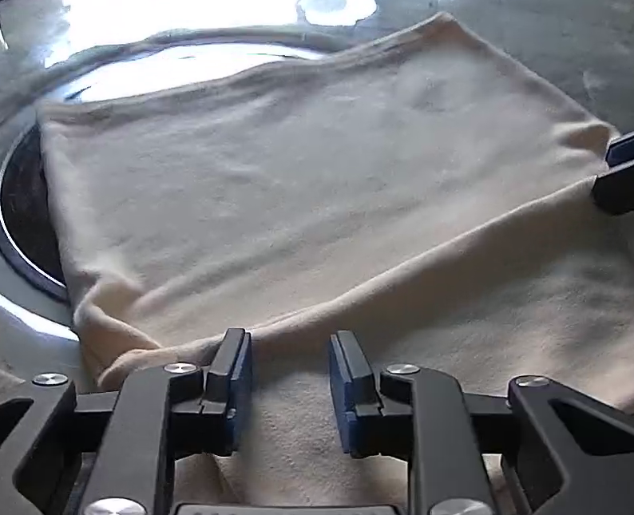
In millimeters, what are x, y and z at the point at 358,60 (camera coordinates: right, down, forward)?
(27, -125, 362)

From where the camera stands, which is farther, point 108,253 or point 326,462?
point 108,253

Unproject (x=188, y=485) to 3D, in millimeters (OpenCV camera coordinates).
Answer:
(-34, 62, 148)

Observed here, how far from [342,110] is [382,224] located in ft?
0.323

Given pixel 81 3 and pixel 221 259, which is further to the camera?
pixel 81 3

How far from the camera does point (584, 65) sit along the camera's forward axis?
378 mm

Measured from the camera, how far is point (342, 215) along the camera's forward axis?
0.255m

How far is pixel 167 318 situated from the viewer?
206 mm

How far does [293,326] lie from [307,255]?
62 millimetres

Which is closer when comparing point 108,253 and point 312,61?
point 108,253

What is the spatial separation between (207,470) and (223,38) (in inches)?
12.86

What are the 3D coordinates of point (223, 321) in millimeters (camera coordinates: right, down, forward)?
(-33, 23, 208)

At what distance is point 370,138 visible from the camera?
30.0 centimetres

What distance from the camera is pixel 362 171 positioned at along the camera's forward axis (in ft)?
0.912

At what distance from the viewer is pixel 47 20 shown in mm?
430

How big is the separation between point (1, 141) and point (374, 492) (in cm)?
27.5

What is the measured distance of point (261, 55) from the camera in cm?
37.3

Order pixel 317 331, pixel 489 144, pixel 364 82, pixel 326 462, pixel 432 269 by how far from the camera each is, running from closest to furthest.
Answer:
pixel 326 462
pixel 317 331
pixel 432 269
pixel 489 144
pixel 364 82

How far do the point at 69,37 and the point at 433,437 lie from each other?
42.8 cm

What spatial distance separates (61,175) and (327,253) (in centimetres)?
13.3

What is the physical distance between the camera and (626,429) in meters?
0.078

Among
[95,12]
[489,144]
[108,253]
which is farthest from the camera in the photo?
[95,12]

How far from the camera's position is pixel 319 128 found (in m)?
0.307
